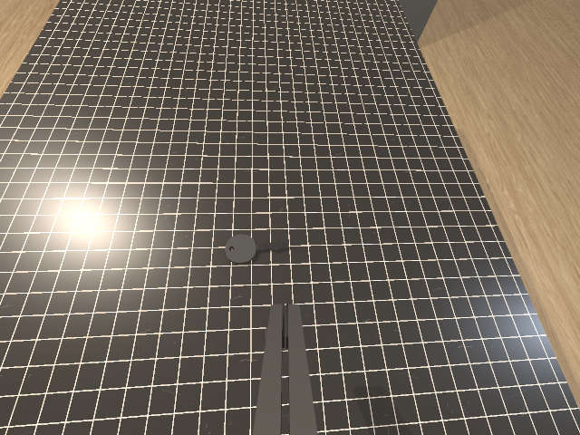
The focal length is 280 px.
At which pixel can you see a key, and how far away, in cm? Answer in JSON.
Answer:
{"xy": [248, 248], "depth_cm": 23.4}

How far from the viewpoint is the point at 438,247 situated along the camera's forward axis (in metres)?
0.25

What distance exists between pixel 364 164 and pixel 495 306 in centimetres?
17.0

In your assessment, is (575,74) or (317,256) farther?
(575,74)

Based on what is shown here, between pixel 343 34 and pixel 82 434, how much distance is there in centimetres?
50.0

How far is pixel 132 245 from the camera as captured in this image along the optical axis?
0.23m

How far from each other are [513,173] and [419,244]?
4.538 feet

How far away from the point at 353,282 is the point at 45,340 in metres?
0.23

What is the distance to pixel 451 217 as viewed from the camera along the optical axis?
27.1 cm

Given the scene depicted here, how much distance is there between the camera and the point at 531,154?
1343 mm

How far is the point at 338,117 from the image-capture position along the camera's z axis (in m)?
0.32

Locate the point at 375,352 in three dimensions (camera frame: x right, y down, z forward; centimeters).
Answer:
(6.4, 10.1, 20.9)

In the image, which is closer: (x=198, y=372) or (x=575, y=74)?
(x=198, y=372)

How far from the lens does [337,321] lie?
0.711 ft

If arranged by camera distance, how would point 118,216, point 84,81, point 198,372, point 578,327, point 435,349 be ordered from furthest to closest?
1. point 578,327
2. point 84,81
3. point 118,216
4. point 435,349
5. point 198,372

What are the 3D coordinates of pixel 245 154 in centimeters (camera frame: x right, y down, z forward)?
(-4.6, -6.4, 28.4)

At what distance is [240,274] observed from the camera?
0.23 m

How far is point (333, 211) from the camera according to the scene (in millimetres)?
262
